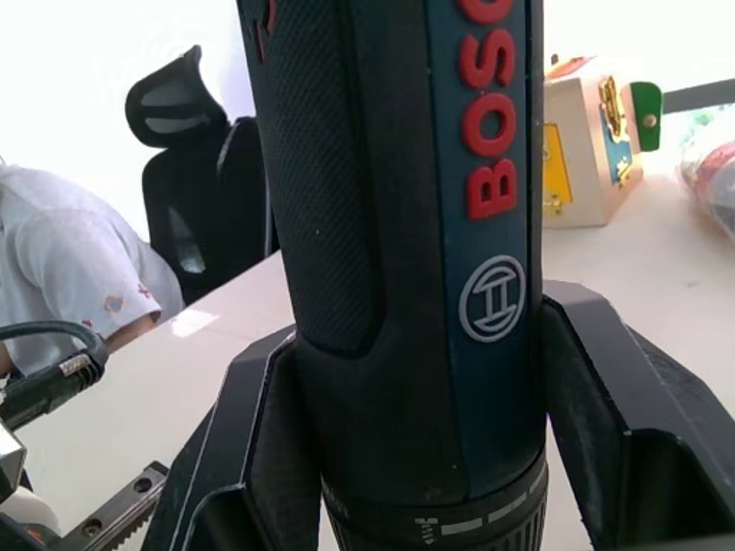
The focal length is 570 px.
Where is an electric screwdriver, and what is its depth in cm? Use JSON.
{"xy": [398, 73], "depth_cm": 5.9}
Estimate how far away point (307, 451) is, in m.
0.085
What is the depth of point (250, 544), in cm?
6.3
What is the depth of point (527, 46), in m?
0.064
